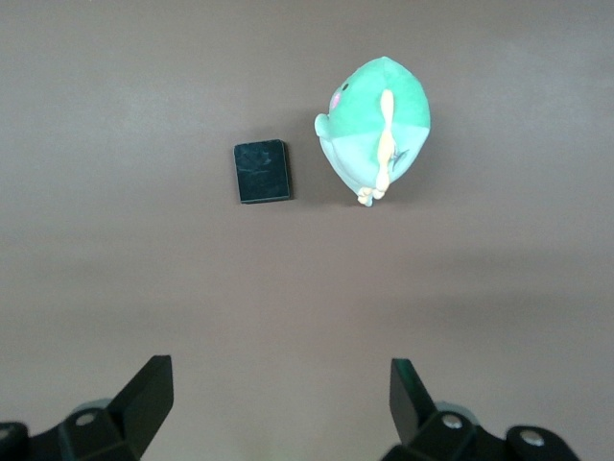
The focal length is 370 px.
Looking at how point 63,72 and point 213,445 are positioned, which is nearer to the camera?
point 63,72

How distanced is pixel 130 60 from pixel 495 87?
509mm

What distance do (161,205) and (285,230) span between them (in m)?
0.189

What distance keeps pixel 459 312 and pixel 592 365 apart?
22.0 centimetres

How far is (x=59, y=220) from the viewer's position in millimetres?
564

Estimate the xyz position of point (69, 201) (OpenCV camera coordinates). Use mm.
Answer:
(-364, -47, 559)

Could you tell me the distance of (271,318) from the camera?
1.882ft

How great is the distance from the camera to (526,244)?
0.535 meters

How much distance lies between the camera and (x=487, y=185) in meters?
0.524

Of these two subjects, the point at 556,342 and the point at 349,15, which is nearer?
the point at 349,15

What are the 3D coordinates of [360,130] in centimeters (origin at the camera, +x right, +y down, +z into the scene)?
(4.8, -9.7, 35.2)

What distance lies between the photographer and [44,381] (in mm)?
612

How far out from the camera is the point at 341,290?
22.06 inches

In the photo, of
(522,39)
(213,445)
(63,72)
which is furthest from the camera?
(213,445)

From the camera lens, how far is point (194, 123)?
20.94 inches

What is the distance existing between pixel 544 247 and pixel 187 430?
0.631m

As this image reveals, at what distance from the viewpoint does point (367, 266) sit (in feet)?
1.811
